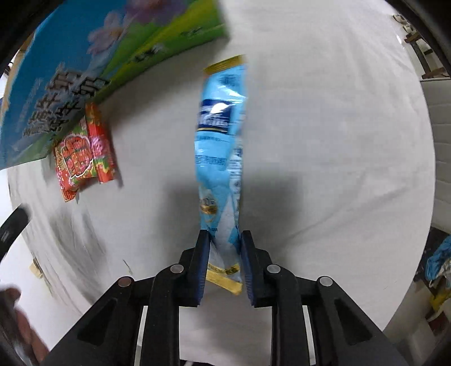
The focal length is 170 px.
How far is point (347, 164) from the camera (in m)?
0.115
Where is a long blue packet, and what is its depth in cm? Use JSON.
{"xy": [218, 147], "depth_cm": 10.0}
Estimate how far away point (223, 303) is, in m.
0.165
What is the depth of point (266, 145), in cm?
12.5
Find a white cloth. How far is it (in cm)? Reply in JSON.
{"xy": [337, 197], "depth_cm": 12.2}
